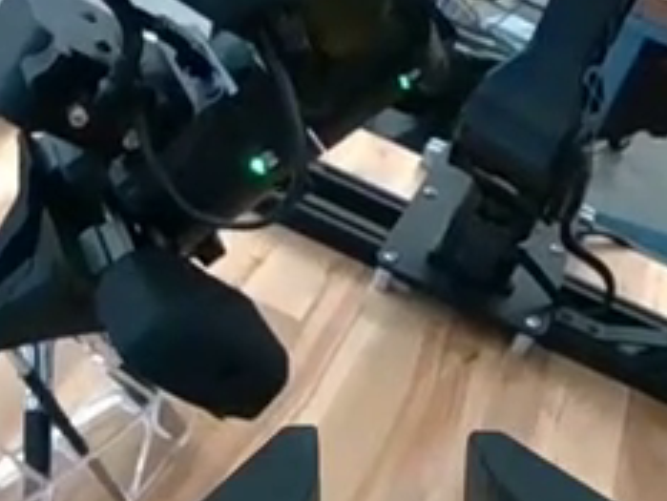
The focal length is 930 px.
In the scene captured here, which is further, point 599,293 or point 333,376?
point 599,293

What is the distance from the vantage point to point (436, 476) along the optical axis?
20.74 inches

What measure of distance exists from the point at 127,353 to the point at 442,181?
1.611 feet

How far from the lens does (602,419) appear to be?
0.608m

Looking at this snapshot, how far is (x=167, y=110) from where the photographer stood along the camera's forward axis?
30.7 cm

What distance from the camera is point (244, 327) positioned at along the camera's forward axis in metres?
0.298

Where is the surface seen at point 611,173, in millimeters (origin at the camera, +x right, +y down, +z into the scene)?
(725, -199, 2451)

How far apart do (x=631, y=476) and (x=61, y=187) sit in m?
0.404

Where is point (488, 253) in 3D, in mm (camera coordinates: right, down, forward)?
(106, 3, 640)

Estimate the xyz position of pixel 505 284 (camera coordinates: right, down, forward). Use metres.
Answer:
(0.120, 0.025, 0.652)

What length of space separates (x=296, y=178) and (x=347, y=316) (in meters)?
0.302

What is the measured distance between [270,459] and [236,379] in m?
0.202

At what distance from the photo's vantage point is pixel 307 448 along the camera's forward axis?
9.8 cm

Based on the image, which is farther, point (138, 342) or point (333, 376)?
point (333, 376)

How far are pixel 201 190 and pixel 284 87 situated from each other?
0.049m

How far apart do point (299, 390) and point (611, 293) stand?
0.854 feet

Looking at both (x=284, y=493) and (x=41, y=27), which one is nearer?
(x=284, y=493)

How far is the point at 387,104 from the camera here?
1.088 ft

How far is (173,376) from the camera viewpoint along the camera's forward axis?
27.9 centimetres

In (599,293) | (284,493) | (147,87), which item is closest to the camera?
(284,493)

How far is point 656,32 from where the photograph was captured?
1617 mm

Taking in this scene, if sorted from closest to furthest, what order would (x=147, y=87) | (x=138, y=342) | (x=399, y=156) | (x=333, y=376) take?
1. (x=138, y=342)
2. (x=147, y=87)
3. (x=333, y=376)
4. (x=399, y=156)

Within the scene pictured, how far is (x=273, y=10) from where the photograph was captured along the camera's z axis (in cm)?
26.3
